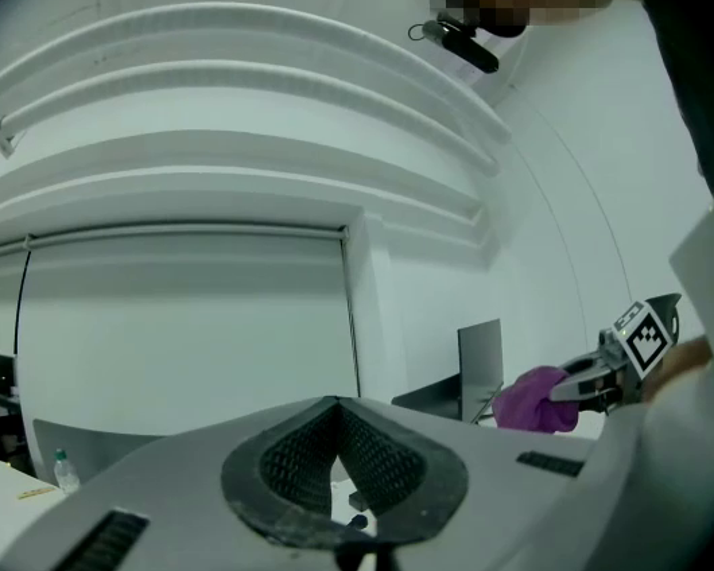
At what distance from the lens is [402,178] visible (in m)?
1.041

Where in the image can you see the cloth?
(532,401)

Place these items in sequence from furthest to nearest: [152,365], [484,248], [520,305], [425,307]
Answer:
[484,248] → [520,305] → [425,307] → [152,365]

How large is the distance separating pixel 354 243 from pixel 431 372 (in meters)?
0.698

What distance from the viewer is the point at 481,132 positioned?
4.464 feet

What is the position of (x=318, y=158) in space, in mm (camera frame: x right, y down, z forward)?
(-163, -580, 832)

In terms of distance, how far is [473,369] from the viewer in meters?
0.643

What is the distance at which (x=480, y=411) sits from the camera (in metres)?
0.664

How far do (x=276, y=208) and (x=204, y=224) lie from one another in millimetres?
330

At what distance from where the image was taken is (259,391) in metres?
0.676

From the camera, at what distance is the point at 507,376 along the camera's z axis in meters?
1.168

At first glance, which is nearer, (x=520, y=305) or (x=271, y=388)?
(x=271, y=388)

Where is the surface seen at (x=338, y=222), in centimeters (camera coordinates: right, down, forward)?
(-8.9, -31.9, 100.6)

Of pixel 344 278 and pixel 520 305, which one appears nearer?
pixel 344 278

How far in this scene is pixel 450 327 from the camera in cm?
98.2

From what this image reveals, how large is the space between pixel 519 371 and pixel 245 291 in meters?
1.677

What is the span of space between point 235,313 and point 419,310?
2.605 feet

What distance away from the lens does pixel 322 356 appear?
84.0cm
